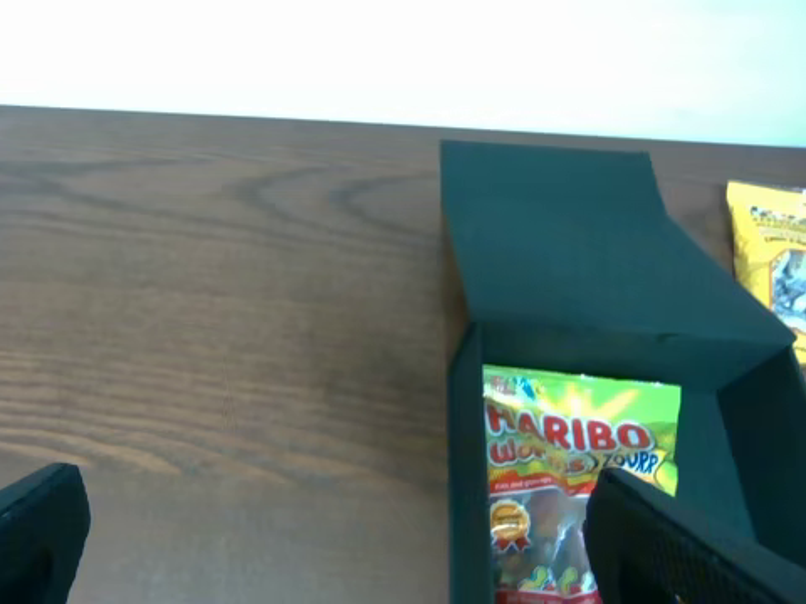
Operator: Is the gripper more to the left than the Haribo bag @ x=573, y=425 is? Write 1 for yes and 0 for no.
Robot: 1
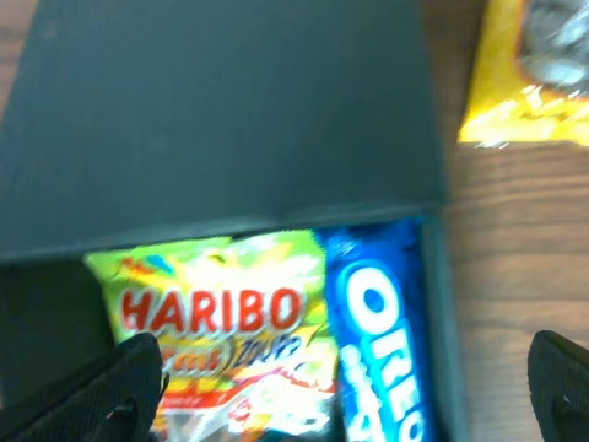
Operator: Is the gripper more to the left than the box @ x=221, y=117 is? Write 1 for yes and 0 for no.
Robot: 0
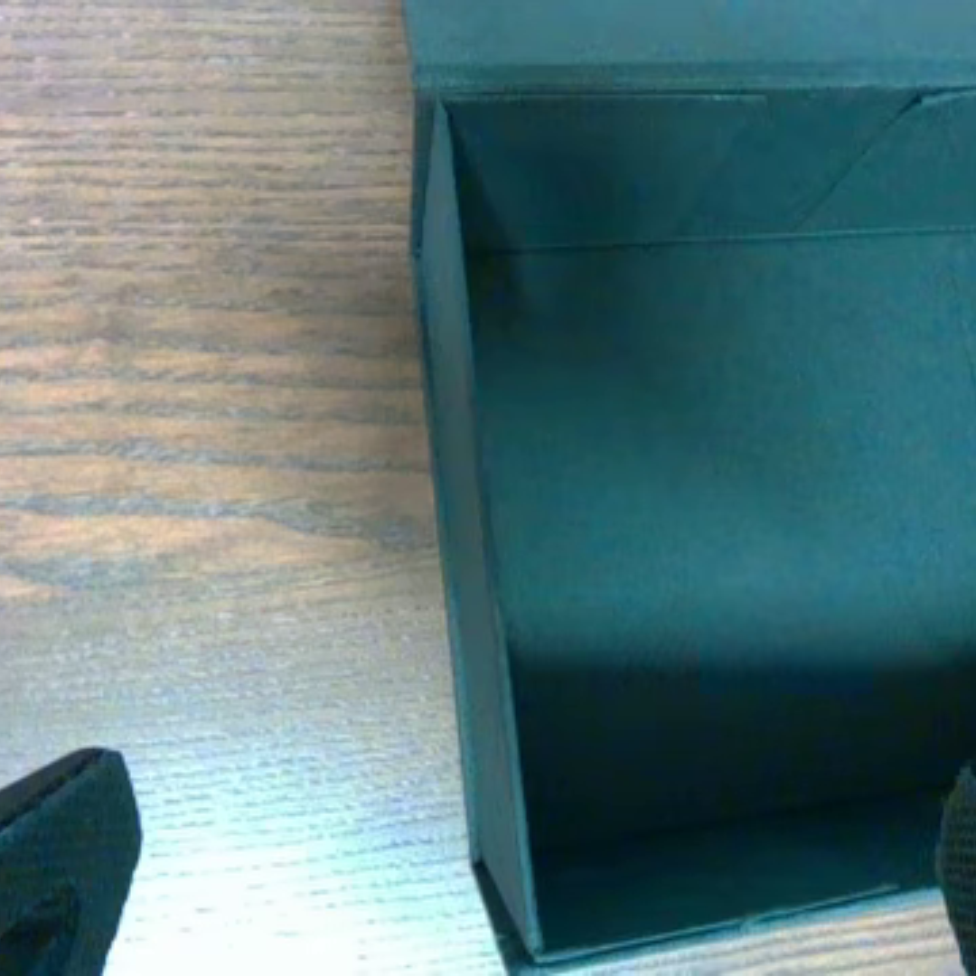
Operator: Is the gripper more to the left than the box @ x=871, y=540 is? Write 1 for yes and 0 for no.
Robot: 1
